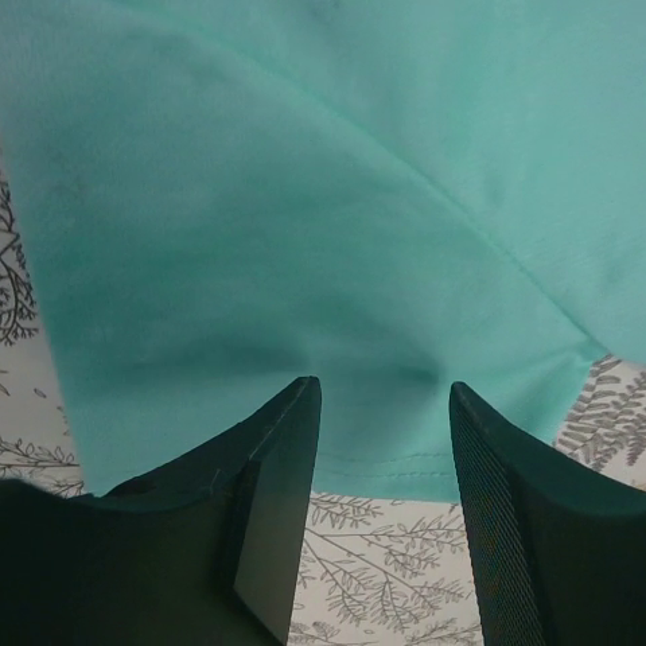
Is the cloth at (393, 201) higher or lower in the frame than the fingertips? Higher.
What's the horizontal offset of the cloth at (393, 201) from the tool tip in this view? Right by 0.3 cm.
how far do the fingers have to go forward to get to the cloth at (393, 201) Approx. 3.3 cm.
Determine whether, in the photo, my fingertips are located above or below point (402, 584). Above.
